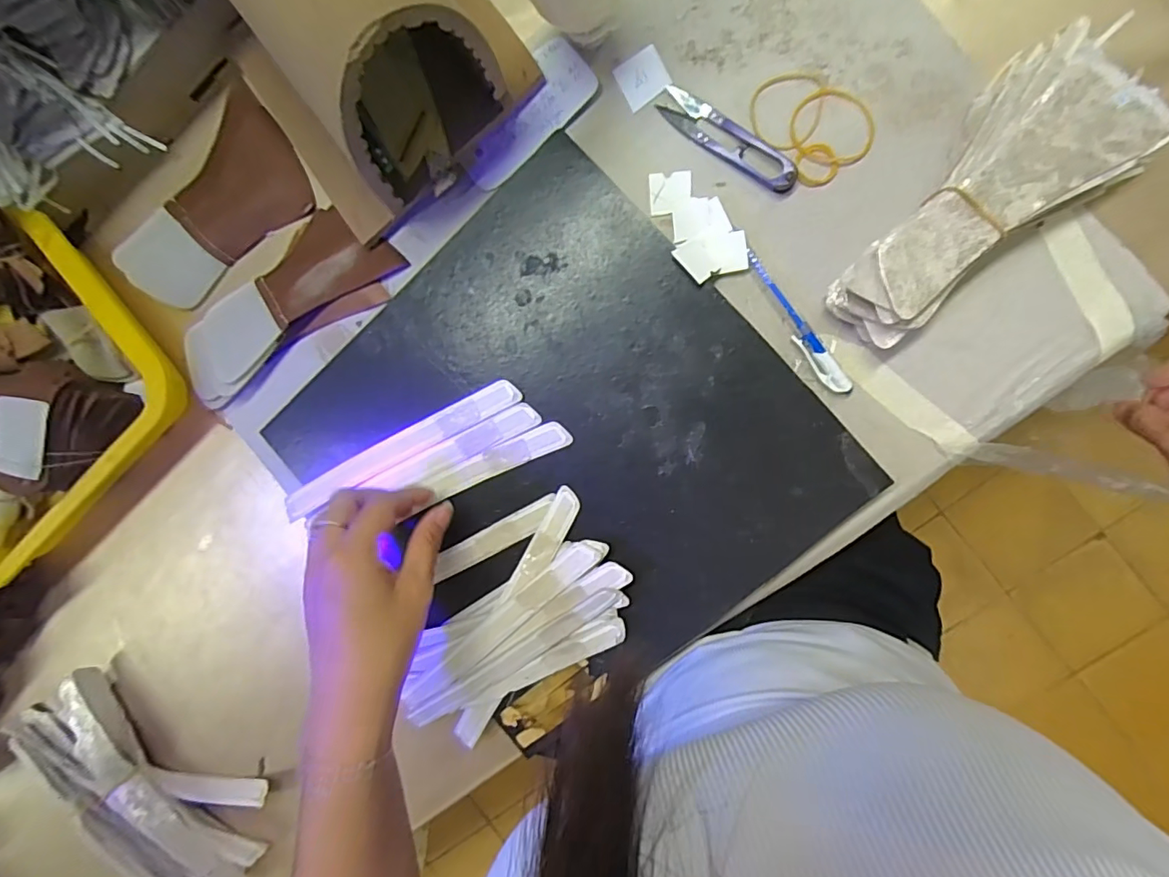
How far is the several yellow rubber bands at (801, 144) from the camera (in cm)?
32.9
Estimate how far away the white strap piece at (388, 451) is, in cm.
36.4
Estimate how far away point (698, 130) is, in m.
0.331
